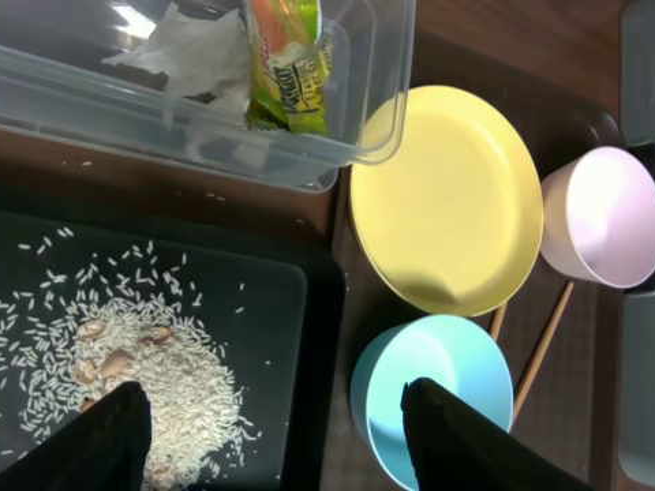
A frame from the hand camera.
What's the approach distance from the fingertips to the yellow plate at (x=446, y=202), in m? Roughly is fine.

0.28 m forward.

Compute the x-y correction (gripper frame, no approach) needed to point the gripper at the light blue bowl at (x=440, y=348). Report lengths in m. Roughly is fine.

The alignment correction needed for the light blue bowl at (x=440, y=348) in gripper coordinates is 0.13 m right and 0.14 m down.

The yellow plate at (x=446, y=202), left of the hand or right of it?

Right, I think.

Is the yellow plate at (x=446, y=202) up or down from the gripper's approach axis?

In the gripper's own frame, the vertical direction toward the yellow plate at (x=446, y=202) is down.

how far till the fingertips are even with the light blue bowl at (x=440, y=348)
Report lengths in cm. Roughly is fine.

The light blue bowl at (x=440, y=348) is 20 cm ahead.

